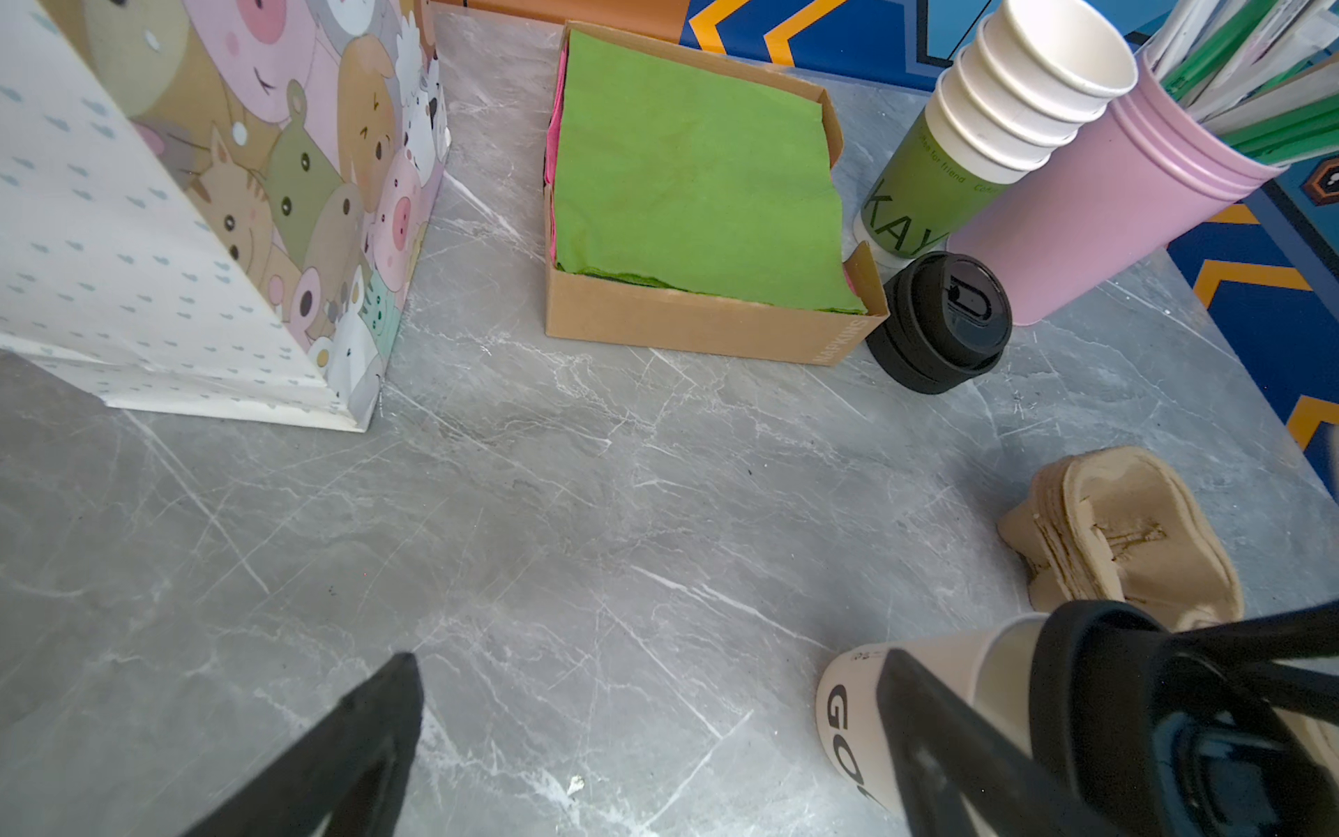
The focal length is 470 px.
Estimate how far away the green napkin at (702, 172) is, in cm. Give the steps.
Actual size: about 19.4 cm
Edge pixels: (559, 149), (838, 195)
Apparent size = sqrt((838 - 559)^2 + (195 - 149)^2) = 283 px
Depth = focal length * actual size / apparent size = 470 * 19.4 / 283 = 32.2 cm
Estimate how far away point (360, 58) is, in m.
0.185
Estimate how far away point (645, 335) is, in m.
0.290
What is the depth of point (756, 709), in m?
0.239
